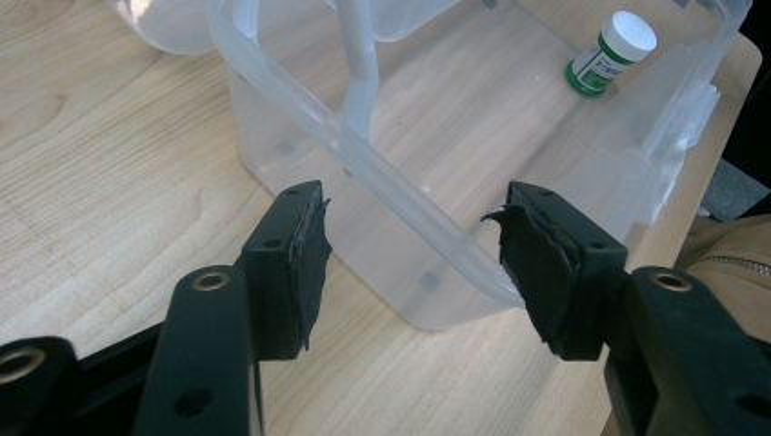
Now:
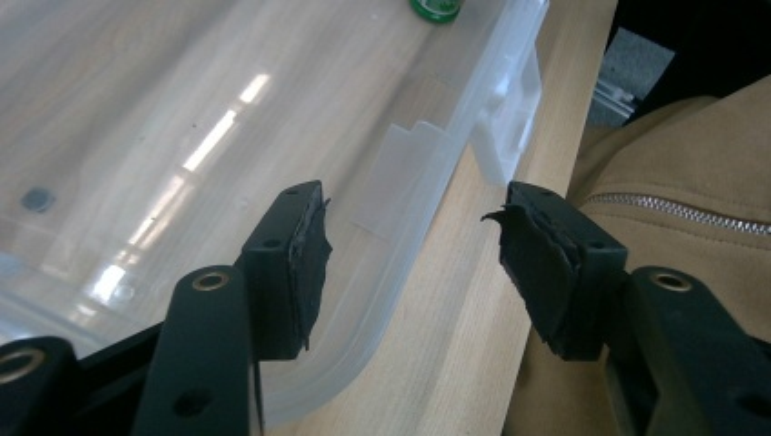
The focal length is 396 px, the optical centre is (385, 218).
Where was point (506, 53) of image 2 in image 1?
[687, 119]
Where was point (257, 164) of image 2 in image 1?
[438, 163]
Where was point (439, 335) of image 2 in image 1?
hidden
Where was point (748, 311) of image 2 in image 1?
out of view
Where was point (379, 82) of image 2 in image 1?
[535, 128]
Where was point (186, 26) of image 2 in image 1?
[402, 52]
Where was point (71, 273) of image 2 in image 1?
hidden
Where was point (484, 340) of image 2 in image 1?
hidden
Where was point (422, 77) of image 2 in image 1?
[569, 132]
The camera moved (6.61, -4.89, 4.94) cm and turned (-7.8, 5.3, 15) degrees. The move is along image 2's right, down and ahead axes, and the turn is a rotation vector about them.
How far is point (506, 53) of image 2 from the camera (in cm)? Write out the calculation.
Match in image 1: (687, 119)
Lens distortion: small
With the camera's turn undone = (687, 119) rotated by (7.8, -5.3, -15) degrees = (606, -3)
Disparity in x = 606 - 506 = 100 px
Pixels from centre = 606 - 385 = 221 px
Depth = (focal length × move right - pixels from centre × move ahead) / disparity = (396 × 6.61 - 221 × 4.94) / 100 = (2617.56 - 1091.74) / 100 = 1525.82 / 100 = 15.3 cm
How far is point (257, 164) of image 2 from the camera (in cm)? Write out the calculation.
Match in image 1: (438, 163)
Lens distortion: small
With the camera's turn undone = (438, 163) rotated by (7.8, -5.3, -15) degrees = (379, 100)
Disparity in x = 379 - 257 = 122 px
Pixels from centre = 379 - 385 = -6 px
Depth = (focal length × move right - pixels from centre × move ahead) / disparity = (396 × 6.61 - (-6) × 4.94) / 122 = (2617.56 - (-29.64)) / 122 = 2647.2 / 122 = 21.7 cm
